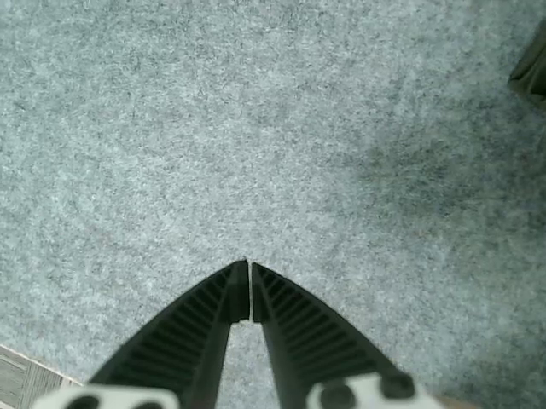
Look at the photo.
Question: Estimate the camera's range to the point at (403, 246).
A. 0.187 m
B. 0.336 m
C. 0.104 m
Answer: A

Question: Find the distance between the point at (503, 383) and the camera.
A. 0.044 m
B. 0.073 m
C. 0.121 m
D. 0.203 m
Answer: D

Question: Farther one, the point at (352, 233) or the point at (189, 296)?
A. the point at (189, 296)
B. the point at (352, 233)
Answer: B

